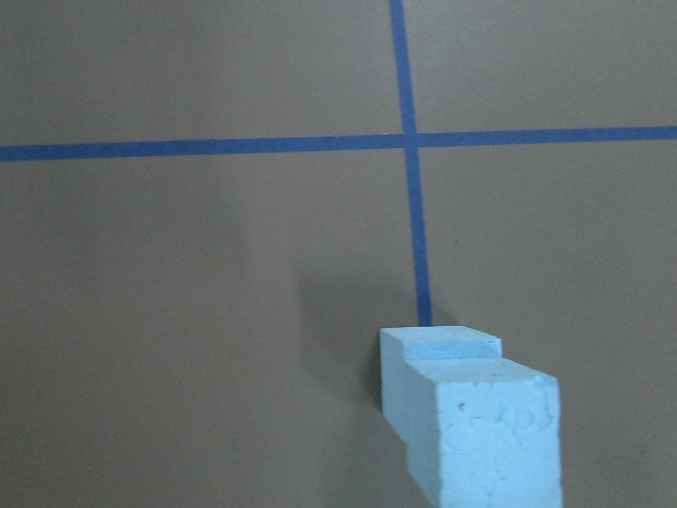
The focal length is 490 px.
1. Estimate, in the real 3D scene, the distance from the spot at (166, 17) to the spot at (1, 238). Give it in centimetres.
17.8 centimetres
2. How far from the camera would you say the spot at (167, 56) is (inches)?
12.7 inches
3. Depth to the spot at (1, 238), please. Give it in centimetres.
31.0 centimetres
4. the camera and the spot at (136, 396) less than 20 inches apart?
yep
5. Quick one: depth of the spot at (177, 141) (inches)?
12.7 inches
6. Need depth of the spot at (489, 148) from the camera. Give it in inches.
13.6 inches
